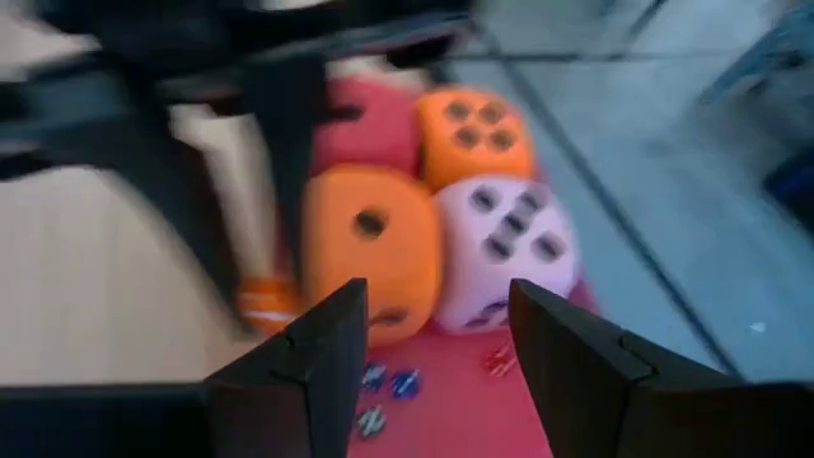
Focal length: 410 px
- If the large orange die at (370, 248) and the pale pink die at (509, 248) were packed in a box in reverse order from how the photo shows them, which side would the pale pink die at (509, 248) be on, right or left?
= left
- From the camera's view, the space between the large orange die at (370, 248) and the pale pink die at (509, 248) lies on which side of the large orange die at (370, 248), right or left?
= right
